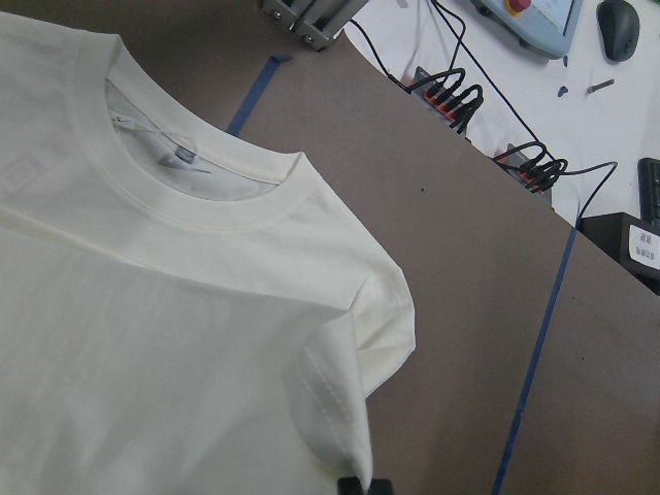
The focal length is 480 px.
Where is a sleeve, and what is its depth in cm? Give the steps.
Position in the image: (382, 308)
Opposite edges: (376, 275), (392, 373)
Span in pixels = √((392 − 376)² + (373 − 275)²) = 99 px
Actual span ≈ 8.9 cm
Distance = focal length × actual span / span in pixels = 480 × 8.9 / 99 = 43.2 cm
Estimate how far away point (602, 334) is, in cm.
58.7
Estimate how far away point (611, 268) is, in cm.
60.6
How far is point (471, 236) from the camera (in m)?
0.50
